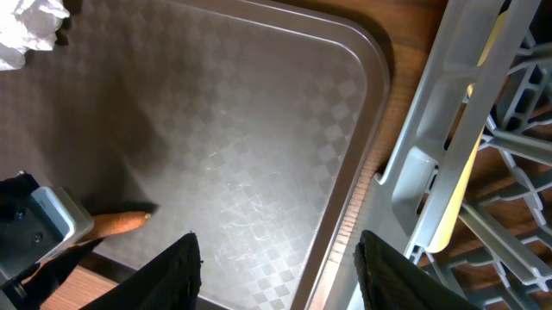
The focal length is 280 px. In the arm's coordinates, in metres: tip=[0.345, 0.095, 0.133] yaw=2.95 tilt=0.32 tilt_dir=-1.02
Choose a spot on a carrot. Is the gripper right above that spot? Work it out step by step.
Carrot: pixel (112, 224)
Going straight down, the gripper lands at: (311, 163)
Error right in the image: about -0.174 m
Error up in the image: about -0.060 m
Image right, in the arm's axes = (cos(yaw), sin(yaw)) = (cos(2.95), sin(2.95)) = (-0.982, 0.190)
Image up, in the arm's axes = (-sin(yaw), cos(yaw)) = (-0.190, -0.982)
Move = error right * image right + error up * image up = -0.174 * (-0.982, 0.190) + (-0.060) * (-0.190, -0.982) = (0.182, 0.026) m
Goal = tip + move = (0.345, 0.095) + (0.182, 0.026) = (0.527, 0.121) m
Length of the move = sqrt(0.182^2 + 0.026^2) = 0.184 m
Lined up (within 0.02 m)? 0.184 >= 0.02, so no
